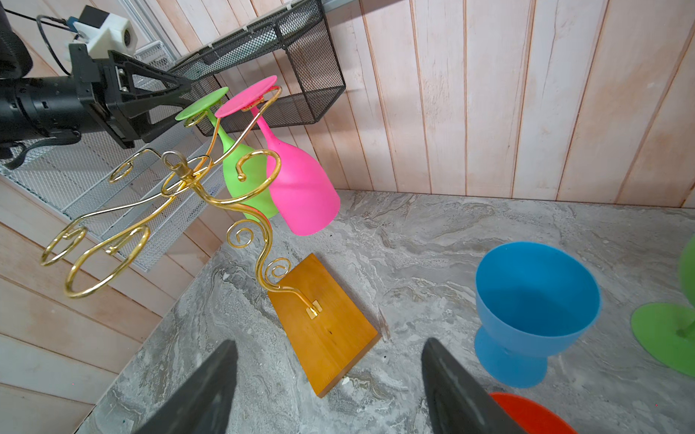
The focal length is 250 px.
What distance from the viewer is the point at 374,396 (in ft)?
1.15

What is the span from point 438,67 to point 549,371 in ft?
1.36

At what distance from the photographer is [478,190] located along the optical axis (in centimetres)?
52.5

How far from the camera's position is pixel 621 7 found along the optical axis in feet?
0.97

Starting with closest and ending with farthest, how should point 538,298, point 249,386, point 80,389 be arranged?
1. point 538,298
2. point 249,386
3. point 80,389

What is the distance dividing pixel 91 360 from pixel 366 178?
0.75m

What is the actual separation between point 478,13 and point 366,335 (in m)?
0.45

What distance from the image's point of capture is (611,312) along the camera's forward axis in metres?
0.34

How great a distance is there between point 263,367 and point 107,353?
44.6 cm

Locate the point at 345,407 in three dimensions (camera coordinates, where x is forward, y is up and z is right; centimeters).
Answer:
(35.2, -24.8, -0.4)

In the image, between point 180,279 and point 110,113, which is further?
point 180,279

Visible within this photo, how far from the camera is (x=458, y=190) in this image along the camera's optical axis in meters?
0.55

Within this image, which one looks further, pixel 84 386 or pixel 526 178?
pixel 84 386

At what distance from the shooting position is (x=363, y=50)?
429 millimetres

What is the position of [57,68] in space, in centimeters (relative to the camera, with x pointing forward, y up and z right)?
(43.0, 27.1, -56.4)

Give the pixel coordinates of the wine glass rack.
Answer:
(321, 323)

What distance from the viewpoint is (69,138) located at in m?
0.25

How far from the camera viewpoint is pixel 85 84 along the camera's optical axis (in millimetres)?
227
